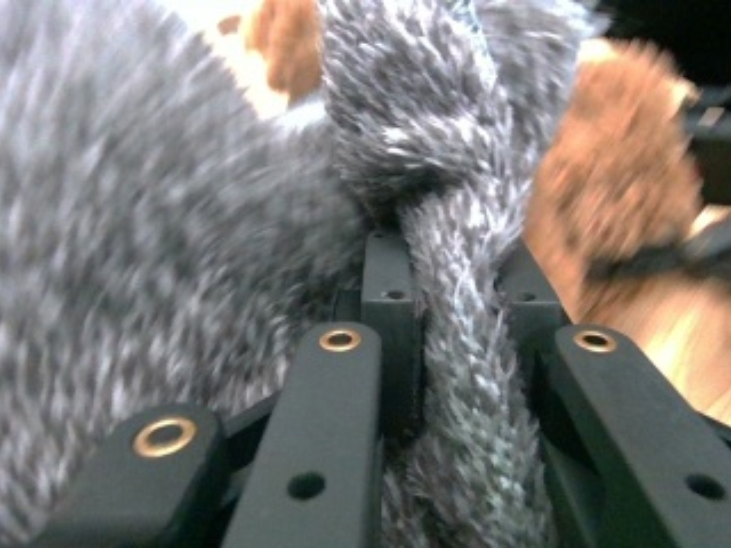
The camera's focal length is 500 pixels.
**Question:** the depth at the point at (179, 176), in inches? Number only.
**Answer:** 3.9

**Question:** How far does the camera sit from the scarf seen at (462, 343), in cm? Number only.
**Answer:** 8.1

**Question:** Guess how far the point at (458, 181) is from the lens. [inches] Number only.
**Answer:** 3.6

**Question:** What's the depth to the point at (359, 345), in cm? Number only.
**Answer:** 7.5

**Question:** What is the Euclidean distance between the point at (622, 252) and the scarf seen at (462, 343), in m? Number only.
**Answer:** 0.144

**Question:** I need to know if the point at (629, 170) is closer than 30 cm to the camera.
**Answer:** Yes.

